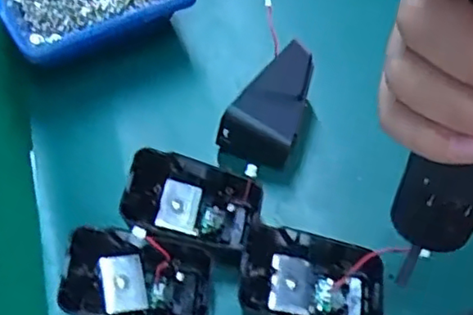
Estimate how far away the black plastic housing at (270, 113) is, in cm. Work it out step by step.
Edge pixels: (307, 50), (242, 160)
True size: about 7.2 cm
Size in pixels = sqrt((307 - 242)^2 + (160 - 50)^2) = 128 px
Focal length: about 610 px
Distance from the camera = focal length * true size / size in pixels = 610 * 7.2 / 128 = 34.3 cm
